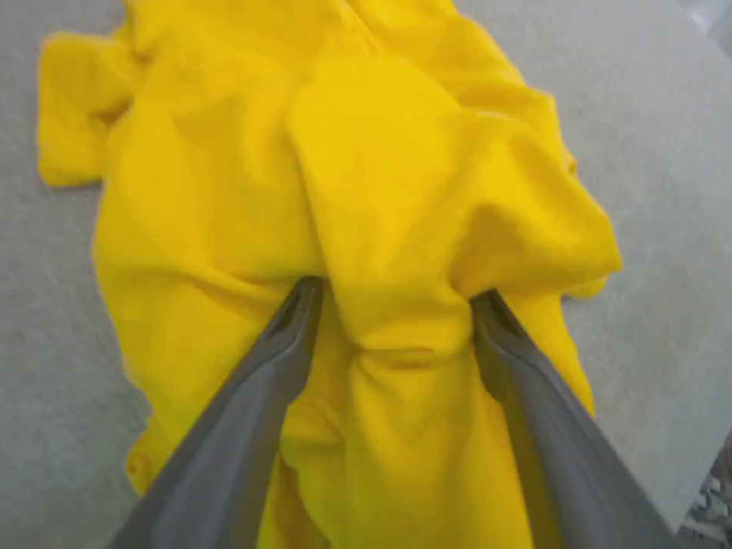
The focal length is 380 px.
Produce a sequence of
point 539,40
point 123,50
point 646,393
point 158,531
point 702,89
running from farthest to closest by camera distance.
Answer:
point 702,89 > point 539,40 > point 646,393 > point 123,50 > point 158,531

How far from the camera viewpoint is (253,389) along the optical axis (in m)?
0.075

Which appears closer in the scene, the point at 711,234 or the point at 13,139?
the point at 13,139

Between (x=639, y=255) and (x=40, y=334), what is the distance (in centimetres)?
28.1

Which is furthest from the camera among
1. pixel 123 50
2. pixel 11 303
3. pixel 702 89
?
pixel 702 89

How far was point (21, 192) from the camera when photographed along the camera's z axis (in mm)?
133

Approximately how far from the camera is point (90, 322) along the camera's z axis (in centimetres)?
12.5

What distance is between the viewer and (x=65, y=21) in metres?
0.166

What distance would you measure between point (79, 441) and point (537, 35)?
350mm

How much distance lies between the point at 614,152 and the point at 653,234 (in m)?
0.060

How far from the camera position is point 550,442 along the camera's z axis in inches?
2.52

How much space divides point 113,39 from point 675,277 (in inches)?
12.55

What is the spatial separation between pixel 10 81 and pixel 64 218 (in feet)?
0.239

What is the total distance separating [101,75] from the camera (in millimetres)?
149

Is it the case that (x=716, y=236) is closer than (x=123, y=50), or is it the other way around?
(x=123, y=50)

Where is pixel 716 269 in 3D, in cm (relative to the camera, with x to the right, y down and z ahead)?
(22.7, -0.3, 22.5)

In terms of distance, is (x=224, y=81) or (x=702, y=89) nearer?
(x=224, y=81)

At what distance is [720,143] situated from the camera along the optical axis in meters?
0.276

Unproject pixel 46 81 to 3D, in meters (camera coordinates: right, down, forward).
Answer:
(-0.132, -0.080, 0.149)

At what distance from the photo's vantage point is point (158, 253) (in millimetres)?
106

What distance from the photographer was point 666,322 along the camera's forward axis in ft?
0.654

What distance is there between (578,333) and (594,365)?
0.017 meters

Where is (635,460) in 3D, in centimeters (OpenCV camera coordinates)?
(12.7, 8.8, 16.8)
